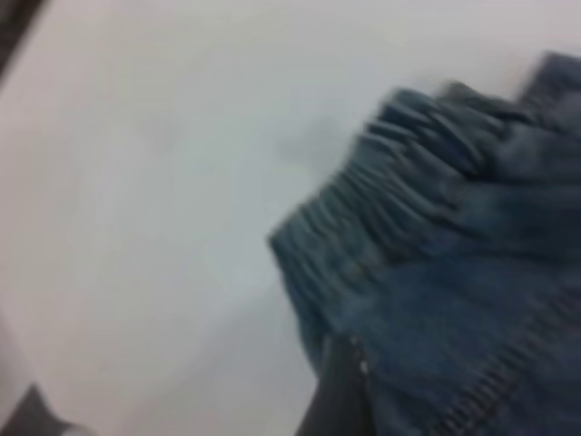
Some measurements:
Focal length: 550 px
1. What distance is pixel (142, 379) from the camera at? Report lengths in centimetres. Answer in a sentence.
The range from the camera to pixel (142, 379) is 36.7cm.
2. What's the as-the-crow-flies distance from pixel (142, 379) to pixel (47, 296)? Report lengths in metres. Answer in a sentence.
The estimated distance from pixel (47, 296) to pixel (142, 379) is 0.144m.
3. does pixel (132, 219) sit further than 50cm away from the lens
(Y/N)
N.
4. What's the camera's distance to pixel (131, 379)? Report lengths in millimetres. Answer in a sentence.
The z-distance from the camera to pixel (131, 379) is 373mm.
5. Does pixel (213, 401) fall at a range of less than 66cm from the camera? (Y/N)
Y.
